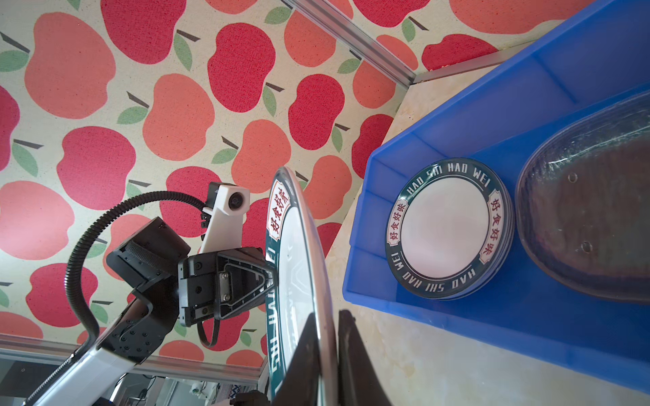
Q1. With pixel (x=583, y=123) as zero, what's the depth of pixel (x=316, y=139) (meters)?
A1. 0.43 metres

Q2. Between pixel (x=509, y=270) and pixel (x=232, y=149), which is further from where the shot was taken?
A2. pixel (x=232, y=149)

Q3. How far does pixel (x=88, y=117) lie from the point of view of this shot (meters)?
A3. 0.50 metres

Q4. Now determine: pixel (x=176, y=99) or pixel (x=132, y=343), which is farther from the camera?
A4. pixel (x=176, y=99)

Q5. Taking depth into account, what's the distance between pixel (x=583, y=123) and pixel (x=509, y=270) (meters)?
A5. 0.15 metres

